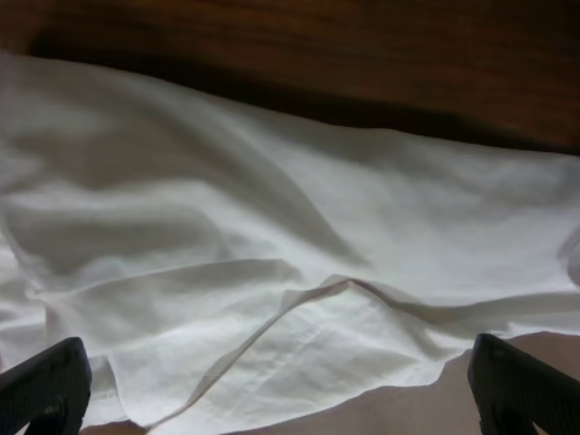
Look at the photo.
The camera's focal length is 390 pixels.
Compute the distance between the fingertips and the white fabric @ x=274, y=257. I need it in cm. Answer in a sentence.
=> I estimate 6.7 cm.
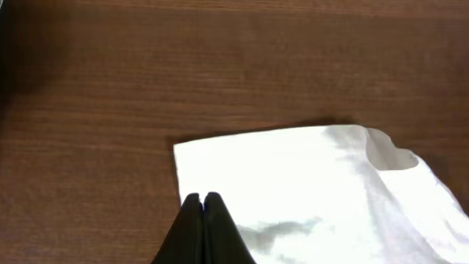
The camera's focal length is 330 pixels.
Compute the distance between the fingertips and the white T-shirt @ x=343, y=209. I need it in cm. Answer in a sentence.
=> I estimate 13.8 cm.
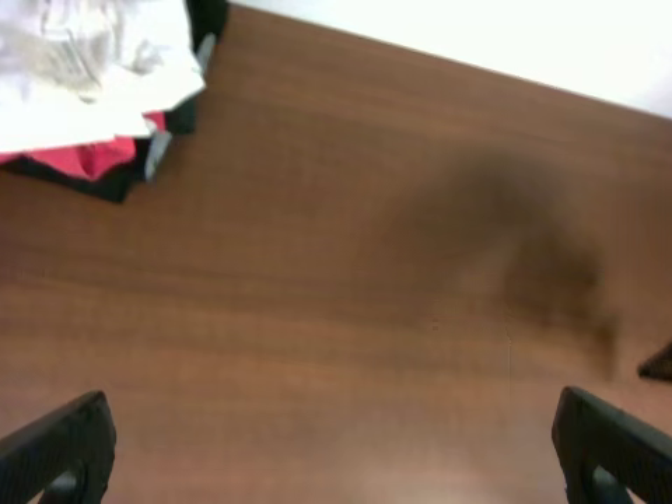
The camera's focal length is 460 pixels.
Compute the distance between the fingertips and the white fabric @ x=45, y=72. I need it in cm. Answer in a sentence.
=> I estimate 42.9 cm.
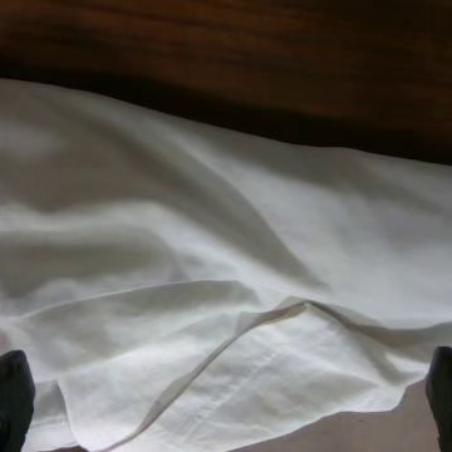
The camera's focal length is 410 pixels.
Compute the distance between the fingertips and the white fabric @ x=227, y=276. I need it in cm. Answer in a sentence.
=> I estimate 6.8 cm.
